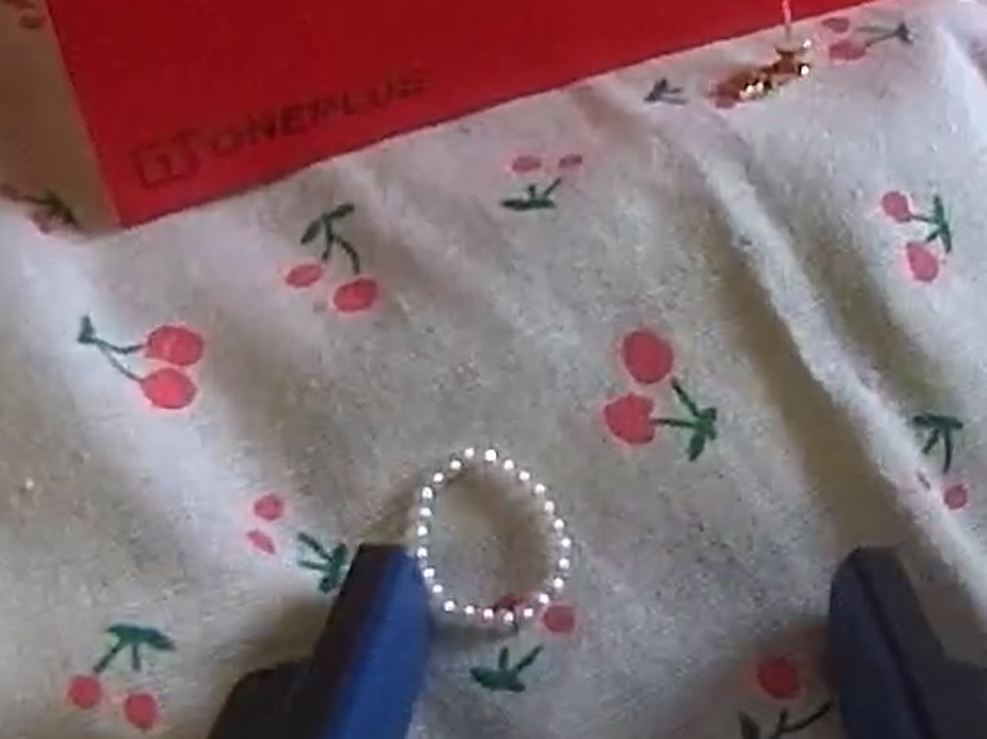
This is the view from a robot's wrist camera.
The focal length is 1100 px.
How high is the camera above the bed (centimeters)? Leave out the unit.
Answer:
11.4
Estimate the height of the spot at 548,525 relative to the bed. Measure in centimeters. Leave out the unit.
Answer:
0.0
